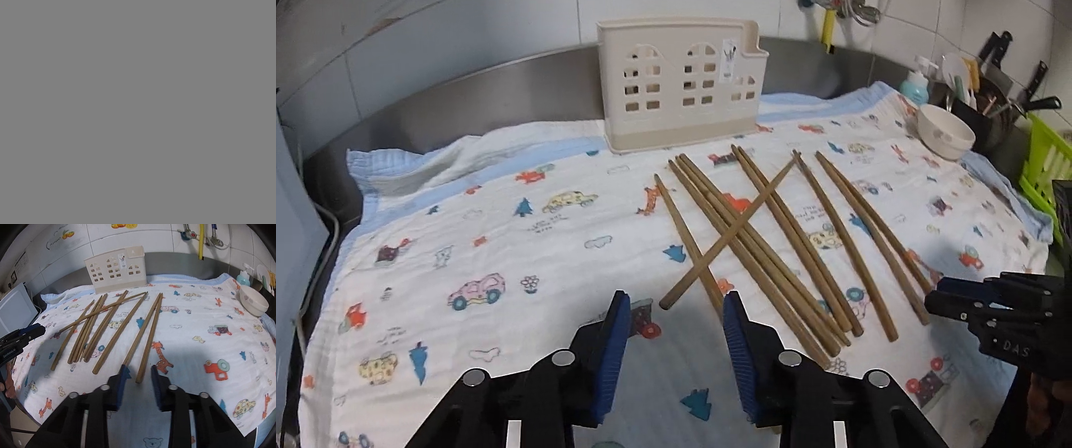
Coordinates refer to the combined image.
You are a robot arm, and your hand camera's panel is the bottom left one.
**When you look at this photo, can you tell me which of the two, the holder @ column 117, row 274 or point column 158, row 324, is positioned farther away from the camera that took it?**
The holder @ column 117, row 274.

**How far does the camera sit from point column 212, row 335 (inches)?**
Approximately 6.0 in.

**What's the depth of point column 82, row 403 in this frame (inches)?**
Approximately 2.4 in.

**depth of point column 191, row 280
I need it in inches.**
Approximately 12.8 in.

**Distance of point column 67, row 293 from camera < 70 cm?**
Yes.

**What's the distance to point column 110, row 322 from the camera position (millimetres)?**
Approximately 208 mm.

